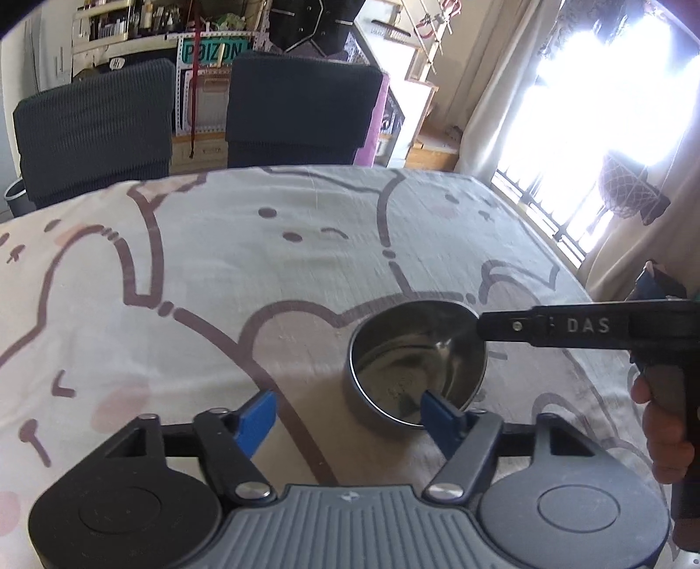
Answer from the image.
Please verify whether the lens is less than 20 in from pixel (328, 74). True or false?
false
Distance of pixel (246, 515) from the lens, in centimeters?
5.1 cm from the camera.
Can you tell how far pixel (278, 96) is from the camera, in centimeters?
Pixel (278, 96) sits about 65.6 cm away.
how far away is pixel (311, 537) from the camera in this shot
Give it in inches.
Looks like 1.9 in.
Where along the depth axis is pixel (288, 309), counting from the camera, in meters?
Somewhere near 0.257 m.
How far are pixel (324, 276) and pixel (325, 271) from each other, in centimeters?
0.7 cm or so.
